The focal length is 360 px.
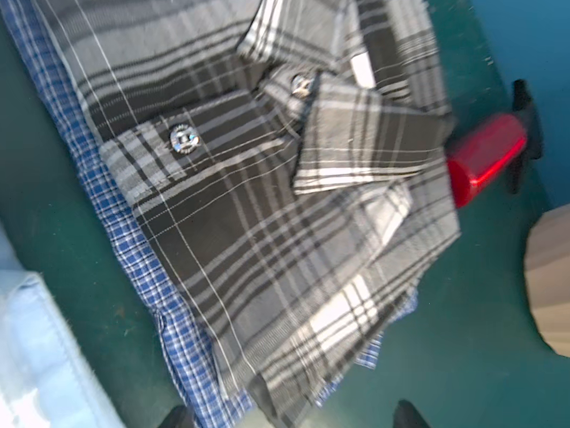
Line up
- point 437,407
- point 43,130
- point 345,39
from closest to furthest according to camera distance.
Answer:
point 43,130 < point 345,39 < point 437,407

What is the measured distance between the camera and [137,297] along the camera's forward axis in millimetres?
201

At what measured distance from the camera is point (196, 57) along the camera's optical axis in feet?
0.57

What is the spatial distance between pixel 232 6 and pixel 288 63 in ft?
0.14

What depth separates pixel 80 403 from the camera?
0.17m

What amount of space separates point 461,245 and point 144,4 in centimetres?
30.5

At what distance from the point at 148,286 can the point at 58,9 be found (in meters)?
0.12

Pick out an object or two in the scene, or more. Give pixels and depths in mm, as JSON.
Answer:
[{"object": "blue checked garment", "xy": [117, 214], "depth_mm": 177}, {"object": "grey plaid shirt", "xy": [228, 108], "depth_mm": 174}]

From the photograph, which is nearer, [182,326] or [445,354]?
[182,326]

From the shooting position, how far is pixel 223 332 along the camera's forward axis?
0.18m

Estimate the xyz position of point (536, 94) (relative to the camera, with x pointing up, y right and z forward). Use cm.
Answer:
(12.8, 28.7, 39.3)

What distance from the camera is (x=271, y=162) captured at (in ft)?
0.61

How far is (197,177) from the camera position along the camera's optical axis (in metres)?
0.17

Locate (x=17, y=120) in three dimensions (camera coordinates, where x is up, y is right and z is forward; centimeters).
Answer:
(4.4, -13.3, 17.9)

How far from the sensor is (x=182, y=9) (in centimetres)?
17.5

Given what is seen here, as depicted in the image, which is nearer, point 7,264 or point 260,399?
point 7,264

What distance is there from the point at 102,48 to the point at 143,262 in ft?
0.31

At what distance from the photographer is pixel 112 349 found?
0.634ft
